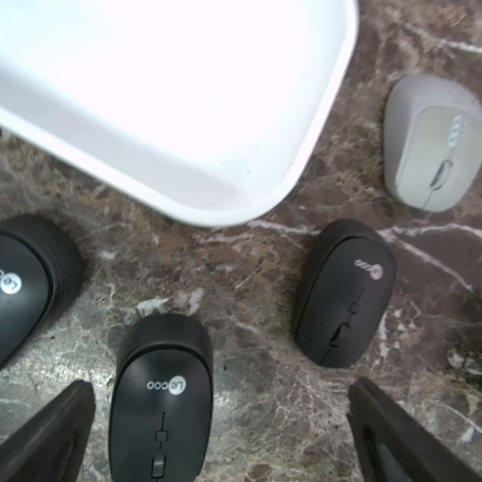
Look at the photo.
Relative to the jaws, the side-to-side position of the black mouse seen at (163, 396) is 3.0 centimeters left.
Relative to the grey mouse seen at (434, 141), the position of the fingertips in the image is lower.
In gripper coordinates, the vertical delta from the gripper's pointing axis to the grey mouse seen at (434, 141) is 6.2 centimeters up.
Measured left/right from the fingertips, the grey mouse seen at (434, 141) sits 15.2 centimeters right.
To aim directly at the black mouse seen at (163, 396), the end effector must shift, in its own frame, down.
